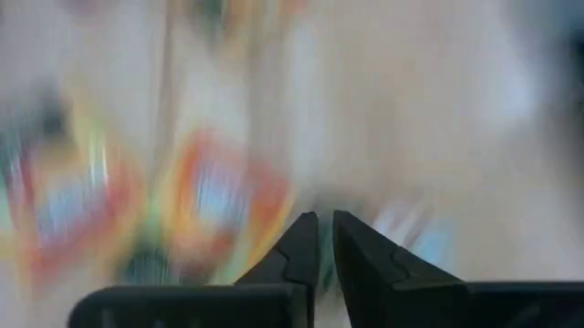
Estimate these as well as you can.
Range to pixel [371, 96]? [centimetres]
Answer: approximately 16.8 centimetres
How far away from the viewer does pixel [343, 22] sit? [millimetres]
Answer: approximately 183 millimetres
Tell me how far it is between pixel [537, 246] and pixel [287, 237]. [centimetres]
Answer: approximately 14.0 centimetres
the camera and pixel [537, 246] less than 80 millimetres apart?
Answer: no
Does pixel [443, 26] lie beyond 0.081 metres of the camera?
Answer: yes
